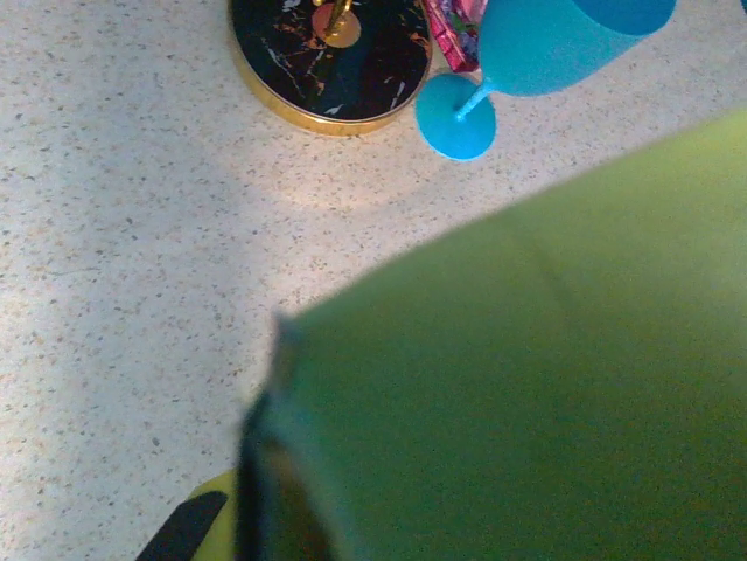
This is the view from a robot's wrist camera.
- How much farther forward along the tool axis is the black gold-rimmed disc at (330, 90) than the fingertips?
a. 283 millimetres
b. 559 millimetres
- a
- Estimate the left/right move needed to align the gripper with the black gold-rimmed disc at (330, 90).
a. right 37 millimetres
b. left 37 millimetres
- b
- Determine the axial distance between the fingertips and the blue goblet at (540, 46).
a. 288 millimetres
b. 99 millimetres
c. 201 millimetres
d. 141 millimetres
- c
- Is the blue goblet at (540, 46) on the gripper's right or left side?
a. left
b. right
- b
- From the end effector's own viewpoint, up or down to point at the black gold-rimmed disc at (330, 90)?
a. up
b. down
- a
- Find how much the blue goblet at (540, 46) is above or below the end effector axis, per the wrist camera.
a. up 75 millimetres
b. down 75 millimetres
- a
